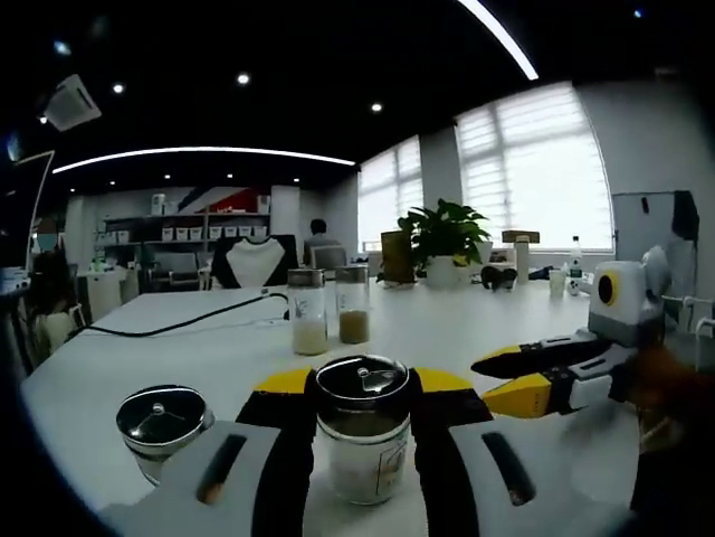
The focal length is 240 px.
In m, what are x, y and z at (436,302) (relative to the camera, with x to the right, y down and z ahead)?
(0.208, 0.106, 0.659)

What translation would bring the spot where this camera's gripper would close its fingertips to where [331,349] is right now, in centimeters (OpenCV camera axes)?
(-4.9, 7.6, 21.4)

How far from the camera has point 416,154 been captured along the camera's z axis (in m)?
3.125

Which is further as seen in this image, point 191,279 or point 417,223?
point 191,279

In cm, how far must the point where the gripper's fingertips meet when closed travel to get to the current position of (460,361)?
21.3

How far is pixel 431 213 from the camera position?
0.940 metres

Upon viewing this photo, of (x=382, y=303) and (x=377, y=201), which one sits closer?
(x=382, y=303)

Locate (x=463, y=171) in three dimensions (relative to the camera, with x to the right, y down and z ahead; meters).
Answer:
(1.182, -1.136, 2.502)

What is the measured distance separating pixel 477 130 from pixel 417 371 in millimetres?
3008

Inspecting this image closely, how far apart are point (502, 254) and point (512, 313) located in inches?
54.34

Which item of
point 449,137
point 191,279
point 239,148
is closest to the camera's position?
point 449,137

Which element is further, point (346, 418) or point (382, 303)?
point (382, 303)

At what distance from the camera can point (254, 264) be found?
1088mm

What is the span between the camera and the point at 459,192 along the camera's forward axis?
255.8 centimetres

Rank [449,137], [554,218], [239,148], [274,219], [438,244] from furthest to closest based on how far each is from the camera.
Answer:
[274,219], [239,148], [449,137], [554,218], [438,244]

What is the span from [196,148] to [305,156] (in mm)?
1844

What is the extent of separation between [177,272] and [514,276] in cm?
459.2

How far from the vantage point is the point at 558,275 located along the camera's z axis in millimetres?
578

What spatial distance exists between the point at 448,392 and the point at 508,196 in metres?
2.580

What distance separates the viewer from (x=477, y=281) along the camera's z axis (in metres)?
1.024

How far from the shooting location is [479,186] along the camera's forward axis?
2338mm

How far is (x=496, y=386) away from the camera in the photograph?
202 mm

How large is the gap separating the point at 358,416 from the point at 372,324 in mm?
389

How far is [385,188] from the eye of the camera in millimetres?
3772

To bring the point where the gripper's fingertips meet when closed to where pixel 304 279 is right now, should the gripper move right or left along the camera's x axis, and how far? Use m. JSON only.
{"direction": "left", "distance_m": 0.077}

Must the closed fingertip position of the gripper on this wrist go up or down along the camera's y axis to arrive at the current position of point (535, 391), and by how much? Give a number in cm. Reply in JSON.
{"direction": "down", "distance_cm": 2.4}

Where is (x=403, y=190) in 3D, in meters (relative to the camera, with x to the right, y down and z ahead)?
(0.590, -1.143, 3.418)
